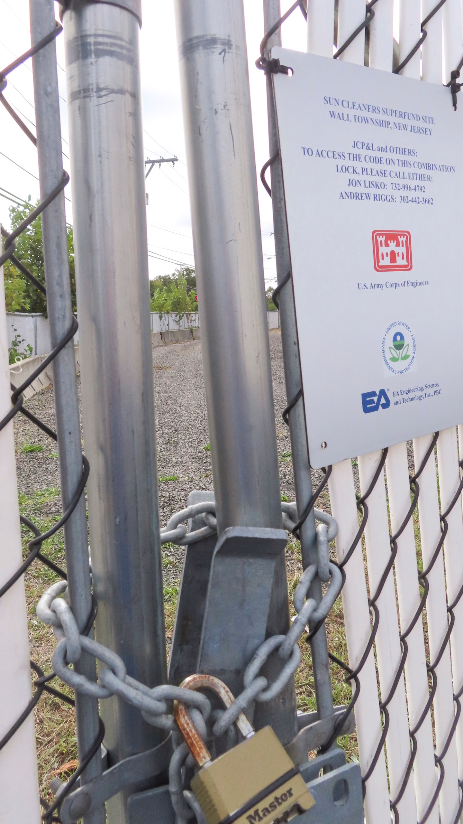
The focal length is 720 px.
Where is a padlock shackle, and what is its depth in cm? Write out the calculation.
Location: (188, 721)
Edge pixels: (199, 765), (209, 675)
Span in pixels = √((209 - 199)² + (765 - 675)²) = 91 px
Real span ≈ 4.8 cm
Distance = focal length · real span / span in pixels = 720 · 4.8 / 91 = 38.0 cm
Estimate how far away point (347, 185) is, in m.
0.422
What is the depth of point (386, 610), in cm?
45.0
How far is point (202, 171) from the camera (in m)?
0.391
